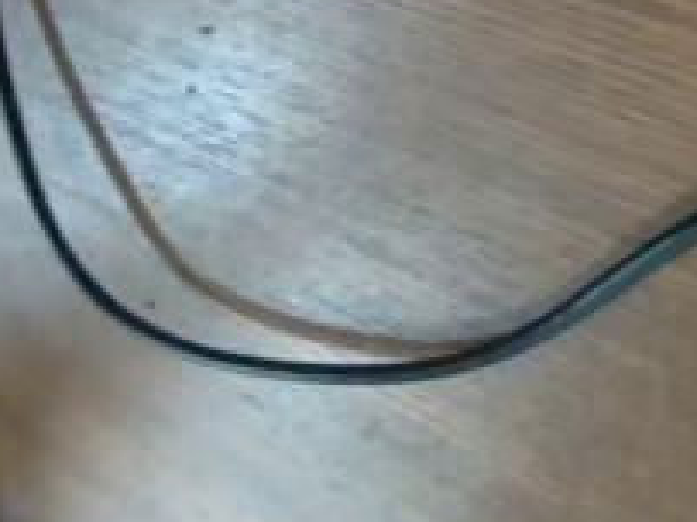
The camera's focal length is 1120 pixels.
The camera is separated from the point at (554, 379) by 9 inches.
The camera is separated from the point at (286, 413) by 11 inches.
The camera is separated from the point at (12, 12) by 12 inches.
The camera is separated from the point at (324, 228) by 10 inches.
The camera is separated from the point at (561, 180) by 8 inches.
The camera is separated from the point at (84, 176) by 12 inches.
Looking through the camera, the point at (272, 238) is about 10 inches away.
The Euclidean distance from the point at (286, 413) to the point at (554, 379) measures 3 inches.
